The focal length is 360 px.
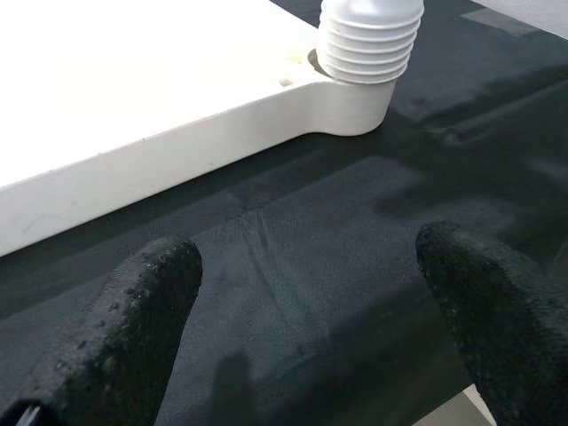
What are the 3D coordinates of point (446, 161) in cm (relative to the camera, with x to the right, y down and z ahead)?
(10.8, -3.5, 24.7)

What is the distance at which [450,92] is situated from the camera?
0.306 m

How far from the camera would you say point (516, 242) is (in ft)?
0.671

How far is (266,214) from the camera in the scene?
20.8cm

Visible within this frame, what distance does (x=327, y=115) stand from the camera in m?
0.236

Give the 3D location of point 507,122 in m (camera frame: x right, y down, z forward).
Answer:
(0.170, -0.069, 0.279)

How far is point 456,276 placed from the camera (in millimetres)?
84

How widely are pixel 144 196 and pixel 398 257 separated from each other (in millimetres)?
151

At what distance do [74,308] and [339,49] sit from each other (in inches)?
7.69

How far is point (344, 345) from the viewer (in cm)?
16.4

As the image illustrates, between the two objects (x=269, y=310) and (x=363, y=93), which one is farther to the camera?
(x=363, y=93)

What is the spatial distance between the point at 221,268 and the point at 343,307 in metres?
0.064

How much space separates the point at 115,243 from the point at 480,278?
0.608 feet

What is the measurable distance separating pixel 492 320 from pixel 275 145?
18.9 cm

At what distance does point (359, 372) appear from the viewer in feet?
0.529

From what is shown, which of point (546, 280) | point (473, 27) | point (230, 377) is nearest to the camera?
point (546, 280)

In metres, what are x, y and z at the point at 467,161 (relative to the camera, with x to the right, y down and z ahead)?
(0.123, -0.035, 0.248)

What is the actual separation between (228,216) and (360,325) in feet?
0.308

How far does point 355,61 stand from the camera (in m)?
0.202

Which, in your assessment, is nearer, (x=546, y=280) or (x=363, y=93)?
(x=546, y=280)

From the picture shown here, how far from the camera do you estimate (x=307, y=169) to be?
0.235m

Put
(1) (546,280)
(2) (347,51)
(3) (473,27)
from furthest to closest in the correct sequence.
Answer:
(3) (473,27)
(2) (347,51)
(1) (546,280)

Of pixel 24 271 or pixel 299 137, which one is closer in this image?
pixel 24 271
